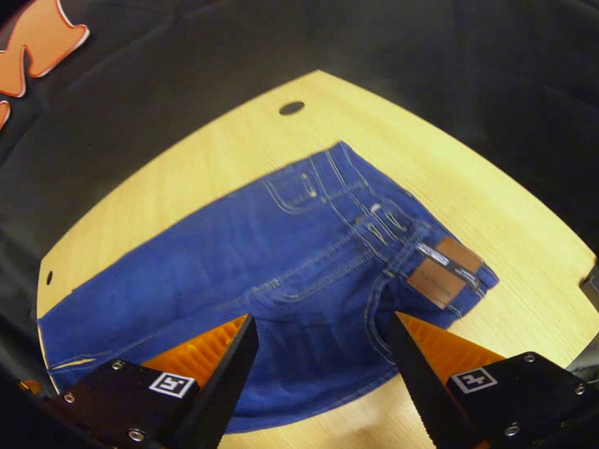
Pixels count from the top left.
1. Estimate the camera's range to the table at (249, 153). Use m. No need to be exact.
0.44 metres
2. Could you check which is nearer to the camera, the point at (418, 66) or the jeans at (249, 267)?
The jeans at (249, 267)
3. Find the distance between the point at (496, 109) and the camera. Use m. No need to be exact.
0.48 metres
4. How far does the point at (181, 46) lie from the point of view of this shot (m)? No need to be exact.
0.35 metres
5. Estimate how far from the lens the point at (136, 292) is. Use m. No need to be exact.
0.33 metres
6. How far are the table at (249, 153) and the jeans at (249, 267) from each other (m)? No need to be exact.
0.25 metres
